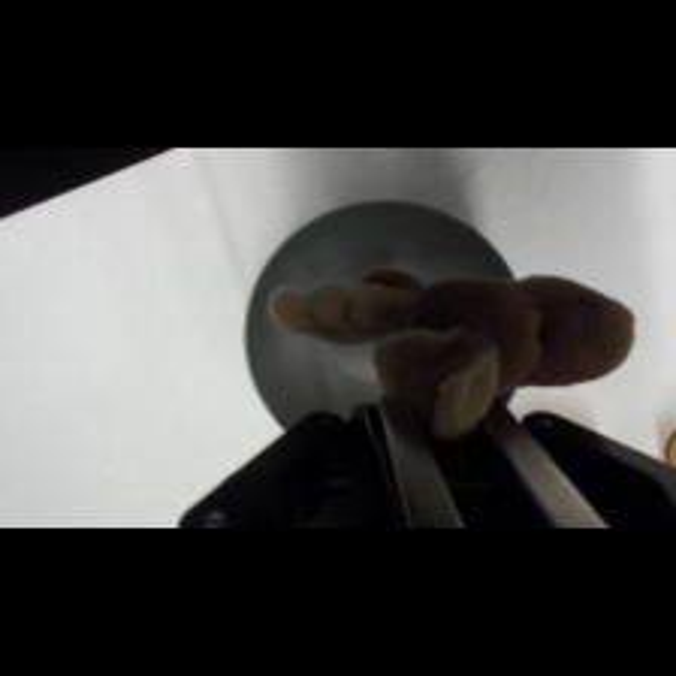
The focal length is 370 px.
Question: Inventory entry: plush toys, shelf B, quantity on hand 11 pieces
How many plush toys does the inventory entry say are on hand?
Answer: The entry lists 11 pieces on hand.

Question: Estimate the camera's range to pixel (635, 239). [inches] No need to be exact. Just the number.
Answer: 10

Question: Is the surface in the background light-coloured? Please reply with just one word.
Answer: Yes

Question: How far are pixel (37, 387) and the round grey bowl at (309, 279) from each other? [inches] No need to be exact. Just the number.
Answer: 11

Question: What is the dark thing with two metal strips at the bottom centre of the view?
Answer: It is a gripper with two metallic fingers.

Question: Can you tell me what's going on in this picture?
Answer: A gripper with two metallic fingers holds a fuzzy brown and tan object that looks like a soft toy. Behind it is a round grey dish on a pale, cloth-like surface. The view is dim and a little blurry, with black bands above and below.

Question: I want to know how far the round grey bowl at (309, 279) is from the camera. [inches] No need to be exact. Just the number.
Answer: 10

